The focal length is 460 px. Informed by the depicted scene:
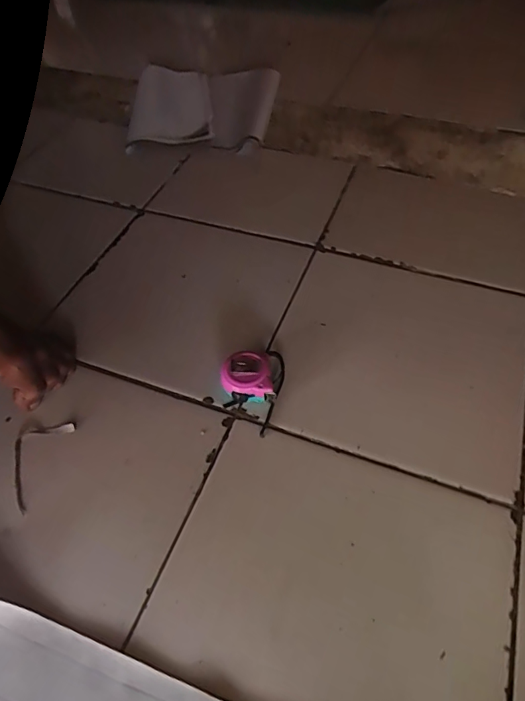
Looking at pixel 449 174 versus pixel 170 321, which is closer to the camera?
pixel 170 321

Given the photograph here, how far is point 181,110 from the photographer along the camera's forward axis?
90.7 cm

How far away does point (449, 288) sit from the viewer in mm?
622

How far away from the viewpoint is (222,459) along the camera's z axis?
48.7cm

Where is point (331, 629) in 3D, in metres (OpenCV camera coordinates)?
(0.059, 0.239, 0.393)

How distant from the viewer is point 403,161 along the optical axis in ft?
2.587

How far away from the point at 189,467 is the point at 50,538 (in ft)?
0.482

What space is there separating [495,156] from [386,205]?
190 mm

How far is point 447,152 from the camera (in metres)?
0.778

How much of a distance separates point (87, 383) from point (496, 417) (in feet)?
1.543

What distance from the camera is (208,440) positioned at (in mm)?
498

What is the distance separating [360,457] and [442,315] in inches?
8.83

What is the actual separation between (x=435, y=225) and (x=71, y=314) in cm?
62.2

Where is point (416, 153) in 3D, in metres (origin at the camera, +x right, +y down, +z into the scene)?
(0.271, -0.347, 0.808)

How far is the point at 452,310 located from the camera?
58.6 centimetres

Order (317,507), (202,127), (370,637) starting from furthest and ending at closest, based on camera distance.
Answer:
(202,127)
(317,507)
(370,637)

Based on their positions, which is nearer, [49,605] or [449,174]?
[49,605]

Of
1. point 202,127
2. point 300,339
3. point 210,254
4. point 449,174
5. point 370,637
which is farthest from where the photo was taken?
point 202,127

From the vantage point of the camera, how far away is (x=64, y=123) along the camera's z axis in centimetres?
90.0

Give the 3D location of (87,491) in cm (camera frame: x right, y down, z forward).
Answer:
(-18.0, 14.5, 47.2)

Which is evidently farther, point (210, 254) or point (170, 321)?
point (210, 254)

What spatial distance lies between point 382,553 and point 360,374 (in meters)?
0.199

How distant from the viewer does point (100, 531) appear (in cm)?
44.9
